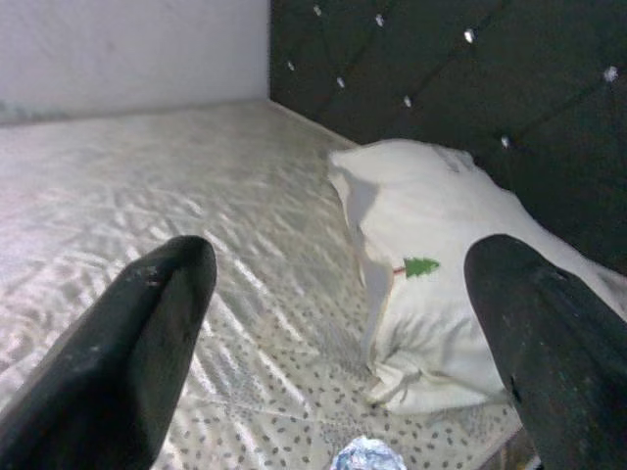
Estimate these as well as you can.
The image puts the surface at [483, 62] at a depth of 0.841 metres.
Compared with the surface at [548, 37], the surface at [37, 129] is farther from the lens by 0.355 metres.
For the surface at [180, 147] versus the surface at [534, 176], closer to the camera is the surface at [534, 176].
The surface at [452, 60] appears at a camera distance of 0.896 metres.
